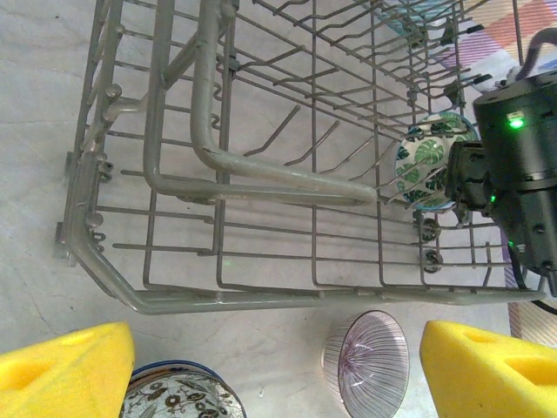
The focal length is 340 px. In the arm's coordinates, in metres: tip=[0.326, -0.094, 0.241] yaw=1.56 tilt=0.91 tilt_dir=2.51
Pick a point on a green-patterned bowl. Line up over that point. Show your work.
Green-patterned bowl: pixel (422, 156)
Going straight down, the gripper lands at: (106, 310)
Offset right in the picture ≈ 0.327 m
Offset up in the picture ≈ 0.180 m
Picture right, in the arm's axes = (cos(yaw), sin(yaw)) = (cos(1.56), sin(1.56)) = (0.011, 1.000)
Picture up, in the arm's axes = (-sin(yaw), cos(yaw)) = (-1.000, 0.011)
Move = offset right × picture right + offset up × picture up = 0.327 × (0.011, 1.000) + 0.180 × (-1.000, 0.011) = (-0.176, 0.329) m
New position = tip + move = (0.326, -0.094) + (-0.176, 0.329) = (0.150, 0.235) m
Length of the move = √((-0.176)² + 0.329²) = 0.373 m
Lined up to begin with (within 0.02 m)? 0.373 ≥ 0.02, so no
